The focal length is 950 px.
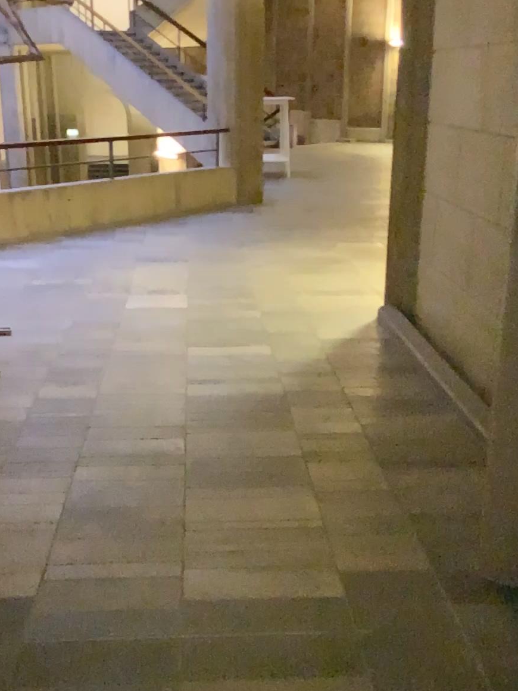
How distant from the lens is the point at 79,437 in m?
4.13

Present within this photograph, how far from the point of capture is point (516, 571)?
9.54 ft

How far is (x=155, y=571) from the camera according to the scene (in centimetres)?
300

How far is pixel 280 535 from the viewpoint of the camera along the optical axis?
3246mm

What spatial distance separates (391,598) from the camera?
284cm

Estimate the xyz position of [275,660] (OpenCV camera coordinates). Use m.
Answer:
(0.05, 0.85, 2.52)

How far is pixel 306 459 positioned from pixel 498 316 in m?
1.35

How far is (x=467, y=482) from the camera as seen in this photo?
144 inches

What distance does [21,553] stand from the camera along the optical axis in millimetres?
3102

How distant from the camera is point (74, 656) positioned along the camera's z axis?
253 cm

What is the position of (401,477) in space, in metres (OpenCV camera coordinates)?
(0.55, 0.52, 3.71)

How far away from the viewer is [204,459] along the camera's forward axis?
153 inches

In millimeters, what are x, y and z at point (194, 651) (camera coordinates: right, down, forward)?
(-175, 844, 2558)
